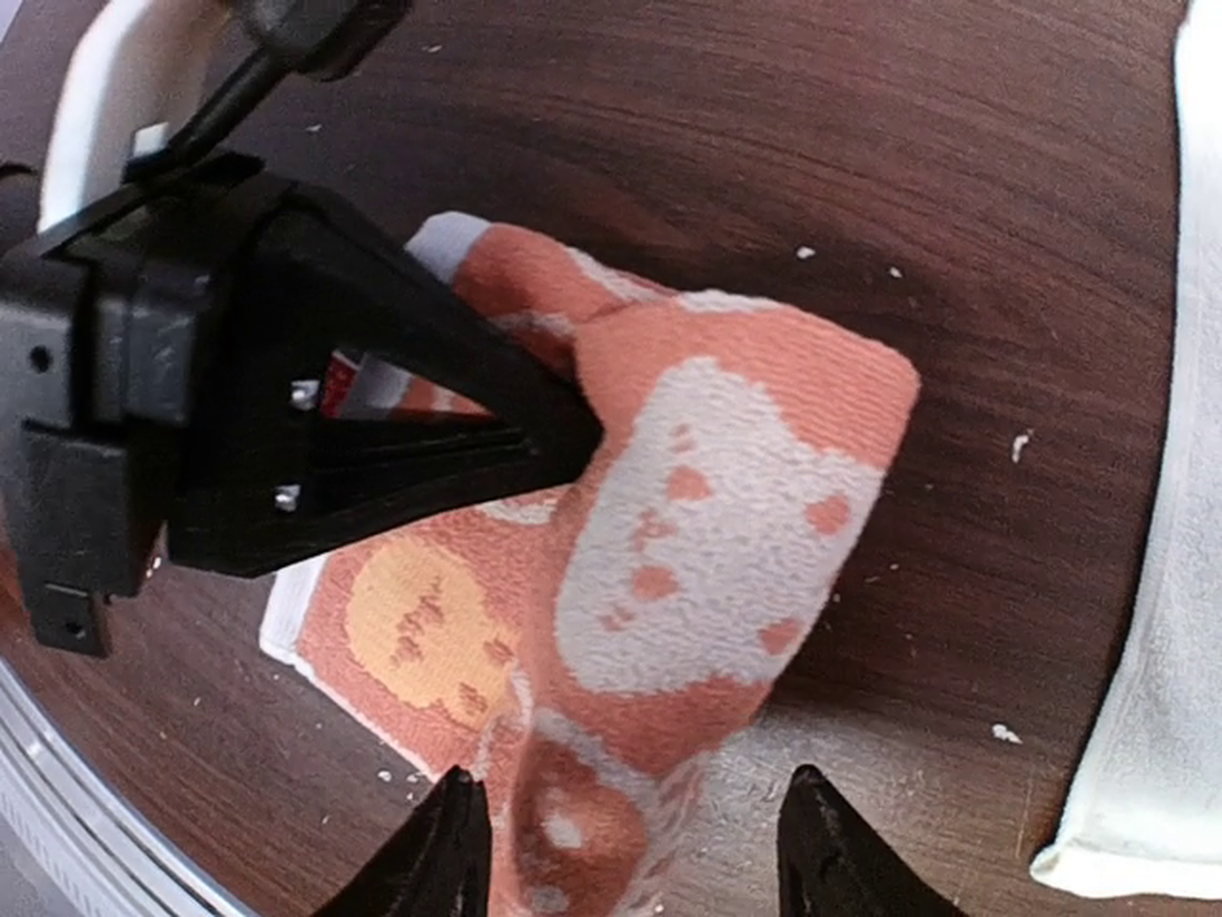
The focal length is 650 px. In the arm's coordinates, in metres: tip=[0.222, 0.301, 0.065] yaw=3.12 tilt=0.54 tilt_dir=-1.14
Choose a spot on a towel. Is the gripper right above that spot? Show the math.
Towel: pixel (569, 644)
Going straight down, the gripper lands at: (638, 788)
Error right in the image ≈ -0.011 m
Error up in the image ≈ 0.025 m
Image right, in the arm's axes = (cos(yaw), sin(yaw)) = (cos(3.12), sin(3.12)) = (-1.000, 0.022)
Image up, in the arm's axes = (-sin(yaw), cos(yaw)) = (-0.022, -1.000)
Move = error right · image right + error up · image up = -0.011 · (-1.000, 0.022) + 0.025 · (-0.022, -1.000) = (0.010, -0.025) m
Goal = tip + move = (0.222, 0.301) + (0.010, -0.025) = (0.232, 0.276) m
Length of the move = √(0.010² + (-0.025)²) = 0.027 m
Lined up (within 0.02 m)? 0.027 ≥ 0.02, so no
